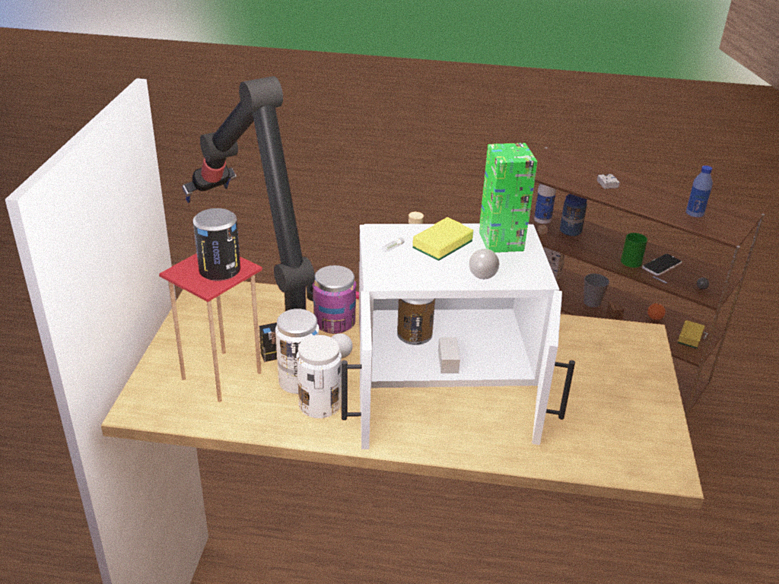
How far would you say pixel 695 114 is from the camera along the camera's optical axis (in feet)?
17.388

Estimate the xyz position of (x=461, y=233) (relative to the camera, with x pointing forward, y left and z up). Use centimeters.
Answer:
(163.1, -13.9, 11.2)

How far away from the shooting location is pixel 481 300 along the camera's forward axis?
1825 millimetres

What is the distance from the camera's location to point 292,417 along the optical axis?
61.56 inches

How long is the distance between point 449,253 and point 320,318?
1.064 ft

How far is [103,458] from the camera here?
1.676 m

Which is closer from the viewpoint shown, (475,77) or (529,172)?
(529,172)

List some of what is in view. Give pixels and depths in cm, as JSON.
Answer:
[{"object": "can", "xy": [217, 244], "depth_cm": 143.9}, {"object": "box", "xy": [507, 197], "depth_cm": 156.2}]

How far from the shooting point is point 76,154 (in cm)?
143.7

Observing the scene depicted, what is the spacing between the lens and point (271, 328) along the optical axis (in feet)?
5.474

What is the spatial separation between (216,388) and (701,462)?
1.866 meters

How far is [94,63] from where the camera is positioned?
571.1cm

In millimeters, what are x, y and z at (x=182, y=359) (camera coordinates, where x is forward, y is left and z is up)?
(1612, 396, -129)

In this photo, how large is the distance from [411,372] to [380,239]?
269mm

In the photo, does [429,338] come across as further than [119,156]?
Yes

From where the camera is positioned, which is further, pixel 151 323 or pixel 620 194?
pixel 620 194

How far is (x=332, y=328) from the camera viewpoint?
1764 millimetres

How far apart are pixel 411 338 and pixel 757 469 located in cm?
165.4
